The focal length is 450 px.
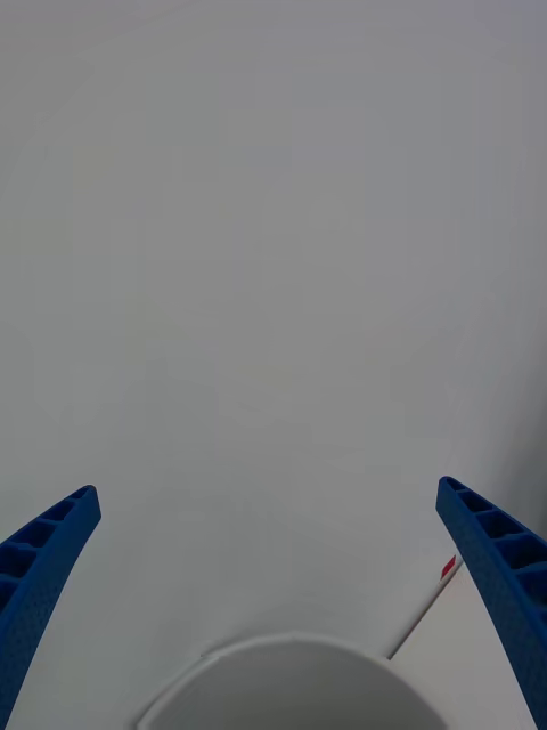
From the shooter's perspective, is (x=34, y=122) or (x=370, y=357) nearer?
(x=34, y=122)

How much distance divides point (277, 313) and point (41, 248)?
0.469 feet

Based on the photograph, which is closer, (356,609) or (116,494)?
(116,494)

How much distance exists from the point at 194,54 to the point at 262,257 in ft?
0.346

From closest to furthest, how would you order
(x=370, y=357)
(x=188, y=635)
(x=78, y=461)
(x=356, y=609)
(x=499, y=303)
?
(x=78, y=461) → (x=188, y=635) → (x=370, y=357) → (x=356, y=609) → (x=499, y=303)

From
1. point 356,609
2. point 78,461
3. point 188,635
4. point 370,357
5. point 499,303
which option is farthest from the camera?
point 499,303

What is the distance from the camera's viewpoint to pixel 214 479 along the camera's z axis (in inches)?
10.80

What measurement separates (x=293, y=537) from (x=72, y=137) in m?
0.294

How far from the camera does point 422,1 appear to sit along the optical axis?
1.074ft

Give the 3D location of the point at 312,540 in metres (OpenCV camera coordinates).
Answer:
(0.033, 0.140, 0.362)

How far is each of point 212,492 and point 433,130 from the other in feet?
1.110

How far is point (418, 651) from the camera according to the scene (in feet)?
1.706

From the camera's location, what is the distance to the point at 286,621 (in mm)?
359

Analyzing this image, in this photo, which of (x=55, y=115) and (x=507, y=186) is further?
(x=507, y=186)

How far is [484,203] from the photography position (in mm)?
464

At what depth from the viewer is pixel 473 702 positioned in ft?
1.513

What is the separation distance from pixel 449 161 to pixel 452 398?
0.247m

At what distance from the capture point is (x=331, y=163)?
293 mm

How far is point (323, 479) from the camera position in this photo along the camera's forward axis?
354 mm

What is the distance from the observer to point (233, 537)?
0.296m

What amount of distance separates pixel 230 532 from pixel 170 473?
7.1 cm

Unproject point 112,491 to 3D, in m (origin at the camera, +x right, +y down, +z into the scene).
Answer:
(-0.081, 0.063, 0.226)

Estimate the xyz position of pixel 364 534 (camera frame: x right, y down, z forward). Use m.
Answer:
(0.086, 0.156, 0.418)
